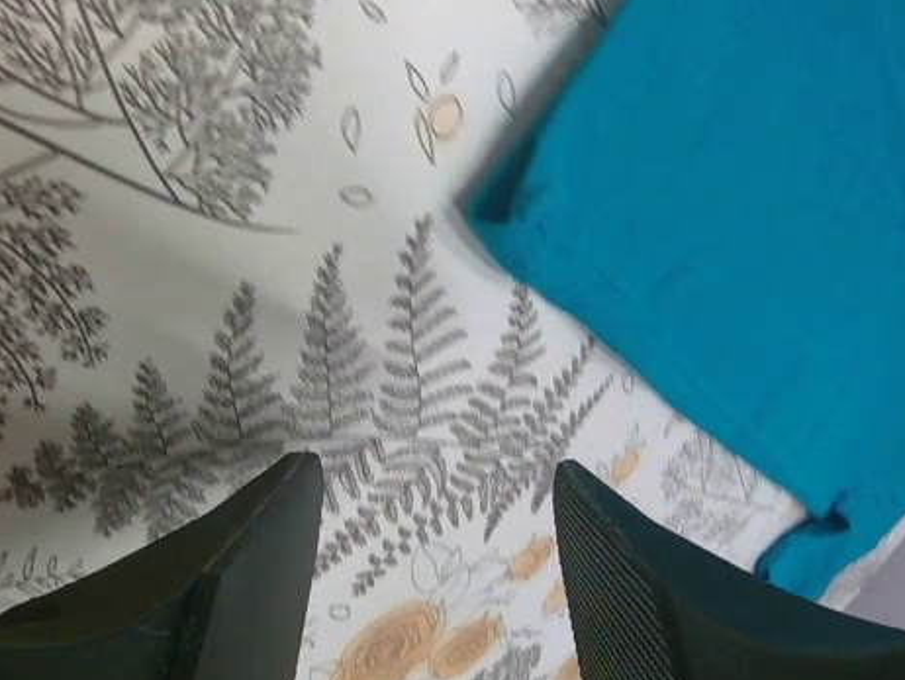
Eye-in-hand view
Operator: Checking: how far is the teal cloth @ (798,189) from my camera right now in cm?
Robot: approx. 22.4cm
Operator: right shift needed to reach the teal cloth @ (798,189)?
Robot: yes
